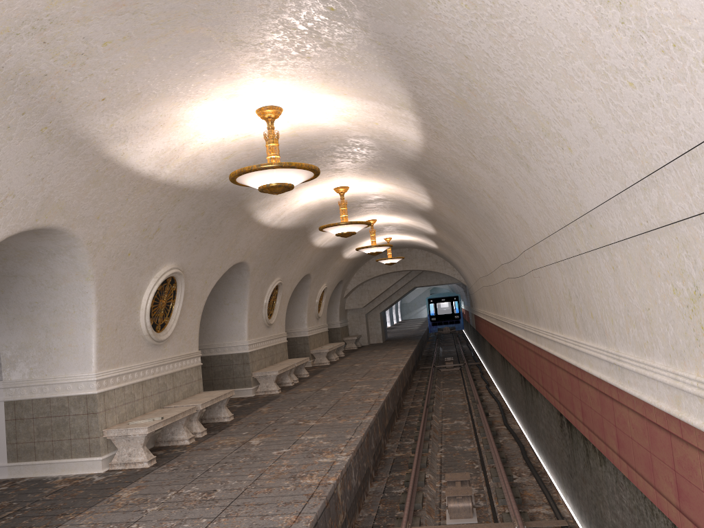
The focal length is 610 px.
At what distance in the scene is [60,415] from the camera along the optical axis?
7.70m

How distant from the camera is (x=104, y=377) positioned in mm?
7820

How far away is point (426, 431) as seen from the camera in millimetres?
12517

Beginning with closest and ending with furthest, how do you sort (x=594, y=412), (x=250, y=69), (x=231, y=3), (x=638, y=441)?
1. (x=638, y=441)
2. (x=231, y=3)
3. (x=594, y=412)
4. (x=250, y=69)

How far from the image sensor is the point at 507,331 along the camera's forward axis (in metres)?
12.1

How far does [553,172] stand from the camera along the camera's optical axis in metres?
4.21

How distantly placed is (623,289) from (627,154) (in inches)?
48.5

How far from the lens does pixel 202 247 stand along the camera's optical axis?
32.8ft

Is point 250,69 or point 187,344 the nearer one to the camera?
point 250,69

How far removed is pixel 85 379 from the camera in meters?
7.65

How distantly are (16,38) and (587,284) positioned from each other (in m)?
4.51

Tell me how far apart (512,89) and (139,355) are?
6885 mm

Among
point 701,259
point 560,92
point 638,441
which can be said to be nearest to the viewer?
point 701,259

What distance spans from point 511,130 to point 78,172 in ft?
13.9

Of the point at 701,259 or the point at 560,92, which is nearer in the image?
the point at 701,259

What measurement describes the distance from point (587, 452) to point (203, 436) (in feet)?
18.5

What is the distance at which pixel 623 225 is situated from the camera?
3421 millimetres

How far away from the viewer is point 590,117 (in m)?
3.05

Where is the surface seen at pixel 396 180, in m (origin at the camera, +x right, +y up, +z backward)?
(0.76, 1.43, -10.41)

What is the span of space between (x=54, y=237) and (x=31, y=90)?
234 cm

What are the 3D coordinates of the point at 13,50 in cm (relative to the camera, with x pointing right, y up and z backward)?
(-238, 150, -429)

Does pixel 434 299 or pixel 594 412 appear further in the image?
pixel 434 299

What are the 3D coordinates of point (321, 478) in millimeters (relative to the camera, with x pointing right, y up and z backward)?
(-316, -2219, -6297)
